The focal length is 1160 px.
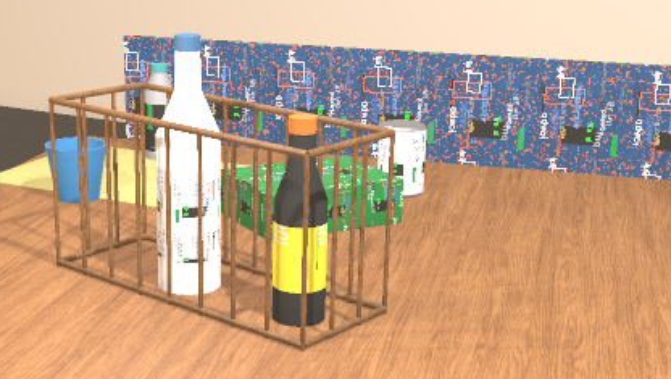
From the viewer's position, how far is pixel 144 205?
1.55 meters

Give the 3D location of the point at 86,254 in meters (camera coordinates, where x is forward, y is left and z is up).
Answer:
(1.416, 0.307, -0.079)

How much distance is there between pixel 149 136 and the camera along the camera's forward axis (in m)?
1.99

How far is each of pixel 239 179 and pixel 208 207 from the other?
0.29 m

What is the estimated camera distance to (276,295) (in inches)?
50.53

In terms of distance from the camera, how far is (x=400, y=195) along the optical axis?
1.67m

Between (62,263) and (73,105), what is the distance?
0.21 metres

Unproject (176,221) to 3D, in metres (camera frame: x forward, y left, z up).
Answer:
(1.344, 0.185, -0.037)

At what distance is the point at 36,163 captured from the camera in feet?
6.39

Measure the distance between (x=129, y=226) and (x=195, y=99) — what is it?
14.09 inches

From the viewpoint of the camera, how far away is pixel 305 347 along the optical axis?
47.78 inches

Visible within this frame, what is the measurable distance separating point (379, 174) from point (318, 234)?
43.9 centimetres

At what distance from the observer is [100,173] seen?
173.6 centimetres

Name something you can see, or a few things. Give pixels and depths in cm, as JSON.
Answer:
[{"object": "cup", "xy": [71, 168], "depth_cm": 170.0}, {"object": "can", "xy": [405, 154], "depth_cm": 179.2}, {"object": "bottle", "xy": [184, 179], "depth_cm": 133.0}]

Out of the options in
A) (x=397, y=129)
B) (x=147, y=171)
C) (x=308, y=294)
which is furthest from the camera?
(x=147, y=171)

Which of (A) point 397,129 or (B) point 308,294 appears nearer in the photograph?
(B) point 308,294

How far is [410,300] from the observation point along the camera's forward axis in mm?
1371
